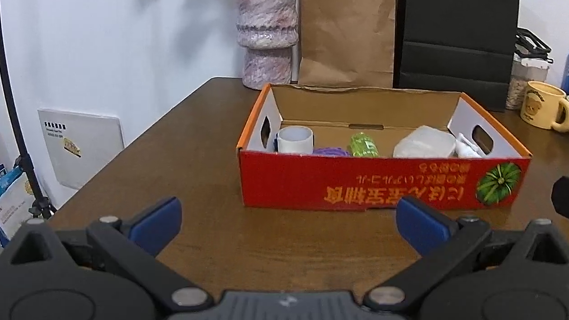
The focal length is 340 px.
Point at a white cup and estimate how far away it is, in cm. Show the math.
Pixel: (293, 139)
Edge pixels: (277, 140), (313, 140)
Apparent size = 313 − 277 = 36 px
Actual size ≈ 4.5 cm
Depth = focal length × actual size ÷ apparent size = 340 × 4.5 ÷ 36 = 42.5 cm
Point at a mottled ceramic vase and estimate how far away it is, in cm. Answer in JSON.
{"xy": [268, 9], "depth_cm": 65.5}
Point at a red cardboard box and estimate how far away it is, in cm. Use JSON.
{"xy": [301, 182], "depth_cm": 34.1}
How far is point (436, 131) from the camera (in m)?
0.44
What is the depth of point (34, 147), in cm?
111.7
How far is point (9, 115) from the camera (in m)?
0.61
